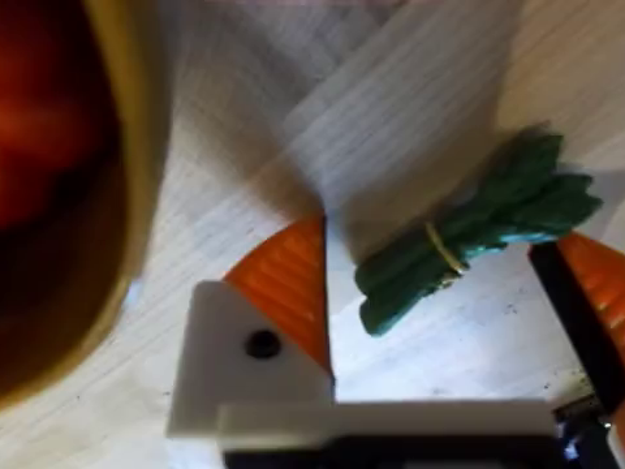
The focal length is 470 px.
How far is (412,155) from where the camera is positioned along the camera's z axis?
0.578 ft

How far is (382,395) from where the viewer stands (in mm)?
272

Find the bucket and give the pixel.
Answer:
(132, 170)

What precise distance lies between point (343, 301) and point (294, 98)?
0.103m

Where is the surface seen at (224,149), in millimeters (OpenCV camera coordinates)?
(-31, -30, 168)

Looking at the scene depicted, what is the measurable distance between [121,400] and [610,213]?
0.256 m

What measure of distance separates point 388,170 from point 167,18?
9.0 cm

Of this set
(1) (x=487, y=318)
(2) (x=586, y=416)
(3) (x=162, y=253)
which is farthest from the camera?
(2) (x=586, y=416)

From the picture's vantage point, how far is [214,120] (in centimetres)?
16.1

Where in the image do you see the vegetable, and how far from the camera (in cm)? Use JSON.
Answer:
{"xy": [474, 228], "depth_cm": 17.5}

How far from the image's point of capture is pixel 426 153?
0.176 m

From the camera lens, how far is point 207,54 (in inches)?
5.79

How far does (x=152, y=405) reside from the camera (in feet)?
0.853

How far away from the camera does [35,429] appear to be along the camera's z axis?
26.7 cm

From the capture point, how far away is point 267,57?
0.150 m

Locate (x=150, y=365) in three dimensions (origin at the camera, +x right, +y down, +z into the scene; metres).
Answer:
(-0.081, 0.066, 0.238)

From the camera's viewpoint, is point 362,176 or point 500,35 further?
point 362,176

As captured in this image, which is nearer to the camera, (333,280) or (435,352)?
(333,280)

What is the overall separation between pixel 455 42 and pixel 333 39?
39 millimetres
